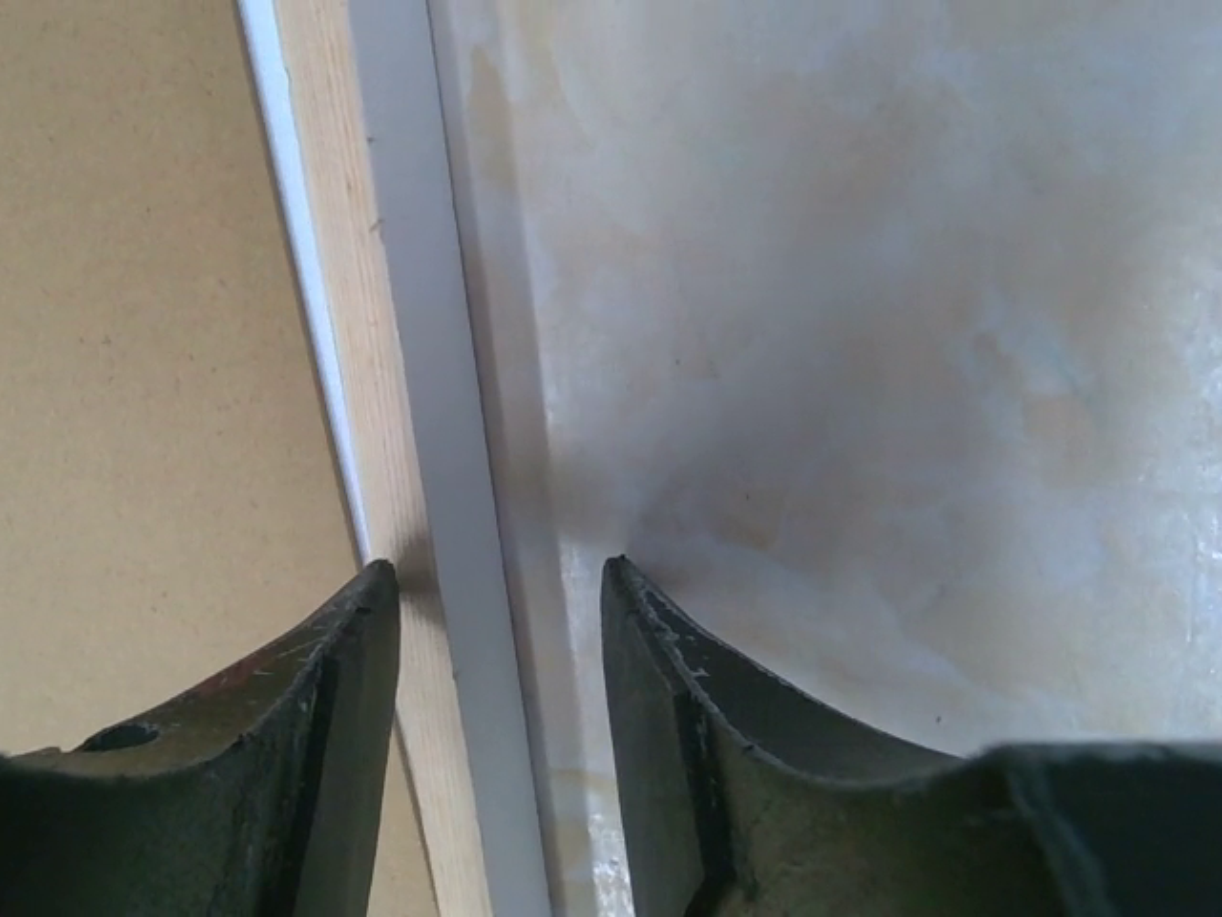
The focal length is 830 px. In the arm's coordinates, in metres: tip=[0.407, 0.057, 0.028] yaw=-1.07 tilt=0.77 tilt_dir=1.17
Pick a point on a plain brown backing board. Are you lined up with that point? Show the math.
Plain brown backing board: pixel (31, 524)
Going straight down, the gripper lands at: (535, 555)
Gap right in the image ≈ -0.135 m
Gap up in the image ≈ -0.013 m (measured parallel to the ground, though from here the point appears above the landing spot)
Image right, in the arm's axes = (cos(yaw), sin(yaw)) = (cos(-1.07), sin(-1.07)) = (0.480, -0.877)
Image up, in the arm's axes = (-sin(yaw), cos(yaw)) = (0.877, 0.480)
Move = gap right × image right + gap up × image up = -0.135 × (0.480, -0.877) + (-0.013) × (0.877, 0.480) = (-0.076, 0.112) m
Goal = tip + move = (0.407, 0.057) + (-0.076, 0.112) = (0.331, 0.169) m
Distance to move = √((-0.076)² + 0.112²) = 0.135 m
Lined up (within 0.02 m)? 0.135 ≥ 0.02, so no
